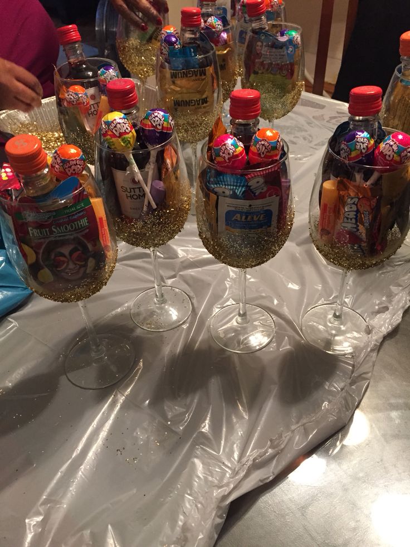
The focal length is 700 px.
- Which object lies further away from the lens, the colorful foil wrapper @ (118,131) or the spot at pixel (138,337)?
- the spot at pixel (138,337)
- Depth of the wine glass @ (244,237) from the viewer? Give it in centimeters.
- 60.3 cm
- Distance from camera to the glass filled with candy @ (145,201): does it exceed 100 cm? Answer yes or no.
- no
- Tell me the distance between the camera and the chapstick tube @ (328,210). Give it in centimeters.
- 60.4 cm
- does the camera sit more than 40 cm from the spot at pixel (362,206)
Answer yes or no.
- yes
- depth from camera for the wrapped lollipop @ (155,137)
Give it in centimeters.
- 60.9 cm
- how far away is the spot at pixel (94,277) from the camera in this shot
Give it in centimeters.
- 61.4 cm
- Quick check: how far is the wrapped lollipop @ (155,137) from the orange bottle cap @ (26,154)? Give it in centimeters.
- 12.0 cm
